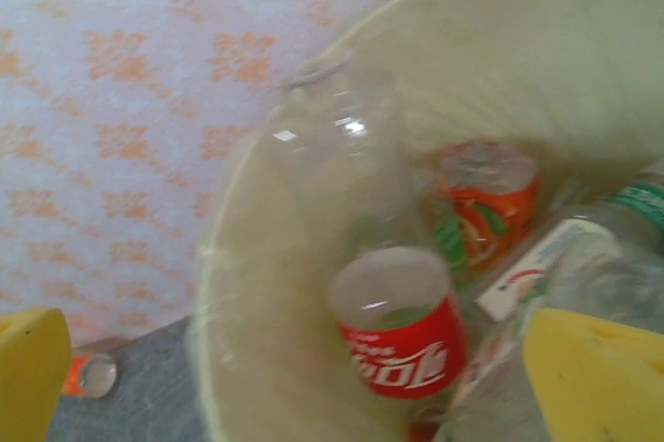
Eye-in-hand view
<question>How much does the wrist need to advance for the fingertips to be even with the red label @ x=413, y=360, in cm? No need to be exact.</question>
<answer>8 centimeters</answer>
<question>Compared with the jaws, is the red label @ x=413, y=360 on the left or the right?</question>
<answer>Right</answer>
